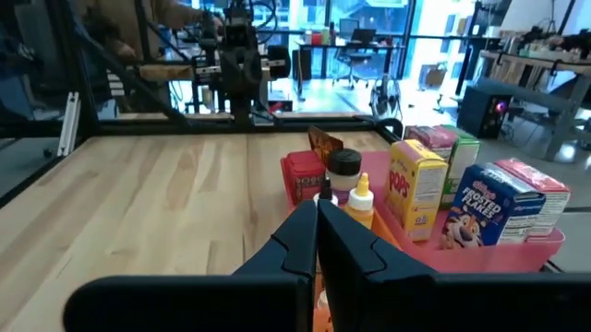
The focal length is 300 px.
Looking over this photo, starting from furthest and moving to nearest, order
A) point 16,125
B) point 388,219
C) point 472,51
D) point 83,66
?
point 472,51, point 16,125, point 83,66, point 388,219

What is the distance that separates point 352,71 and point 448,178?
389.8 centimetres

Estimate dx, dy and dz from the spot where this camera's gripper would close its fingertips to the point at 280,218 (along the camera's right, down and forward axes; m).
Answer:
(-0.030, 0.063, 0.350)

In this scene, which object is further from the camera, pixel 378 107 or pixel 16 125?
pixel 378 107

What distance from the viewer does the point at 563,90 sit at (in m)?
2.69

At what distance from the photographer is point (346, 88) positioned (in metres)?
4.13

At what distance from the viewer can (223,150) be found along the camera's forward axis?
668 mm

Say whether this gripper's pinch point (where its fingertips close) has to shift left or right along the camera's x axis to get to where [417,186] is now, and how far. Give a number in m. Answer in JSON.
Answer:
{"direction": "right", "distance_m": 0.144}

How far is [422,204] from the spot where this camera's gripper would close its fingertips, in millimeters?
317

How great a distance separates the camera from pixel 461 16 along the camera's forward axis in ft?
12.57

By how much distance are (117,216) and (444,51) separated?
4.55 meters

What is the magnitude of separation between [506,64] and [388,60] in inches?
53.91

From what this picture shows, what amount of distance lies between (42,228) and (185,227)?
194 millimetres

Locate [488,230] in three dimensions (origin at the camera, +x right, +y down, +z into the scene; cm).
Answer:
(21.4, 7.2, 32.7)

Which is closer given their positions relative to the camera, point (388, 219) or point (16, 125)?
point (388, 219)

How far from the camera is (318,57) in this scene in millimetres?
4028

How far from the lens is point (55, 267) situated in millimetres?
353

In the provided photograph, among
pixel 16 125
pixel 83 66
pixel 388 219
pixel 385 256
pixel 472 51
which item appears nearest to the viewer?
pixel 385 256

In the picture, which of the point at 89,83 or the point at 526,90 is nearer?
the point at 89,83

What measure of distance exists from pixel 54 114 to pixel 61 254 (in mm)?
590

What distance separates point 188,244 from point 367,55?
4.09 meters

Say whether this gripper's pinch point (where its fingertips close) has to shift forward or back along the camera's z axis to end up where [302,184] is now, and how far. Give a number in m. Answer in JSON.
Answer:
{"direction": "forward", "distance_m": 0.308}

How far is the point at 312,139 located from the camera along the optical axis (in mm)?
485

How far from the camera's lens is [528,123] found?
320.1 centimetres

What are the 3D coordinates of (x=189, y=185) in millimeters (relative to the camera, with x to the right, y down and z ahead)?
(-183, 37, 531)

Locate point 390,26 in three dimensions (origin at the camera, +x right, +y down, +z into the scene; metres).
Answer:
(1.279, -1.830, 3.925)

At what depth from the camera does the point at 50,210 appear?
0.45 metres
